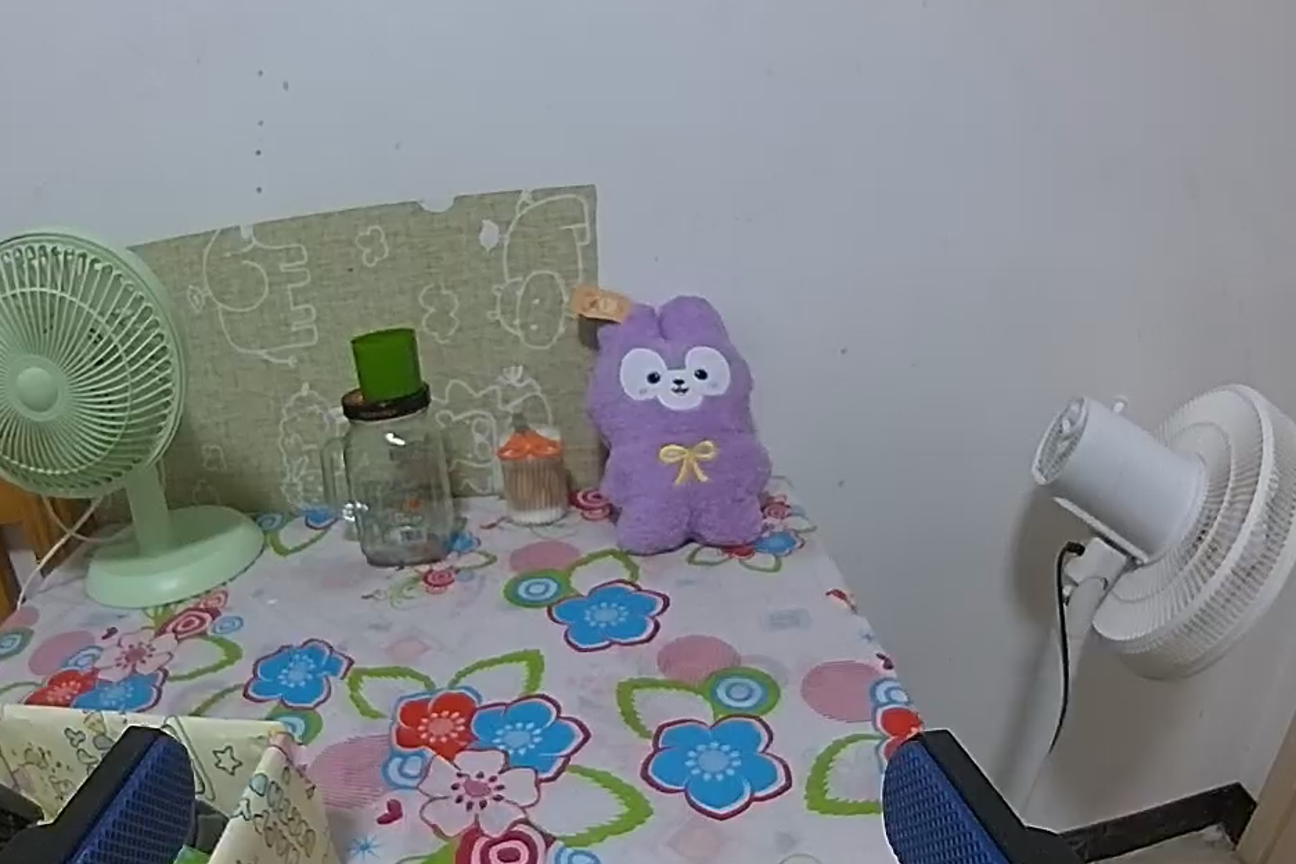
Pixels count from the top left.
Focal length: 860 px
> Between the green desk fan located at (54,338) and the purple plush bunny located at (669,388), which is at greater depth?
purple plush bunny
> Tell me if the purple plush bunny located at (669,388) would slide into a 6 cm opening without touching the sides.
No
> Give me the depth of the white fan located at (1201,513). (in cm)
58.7
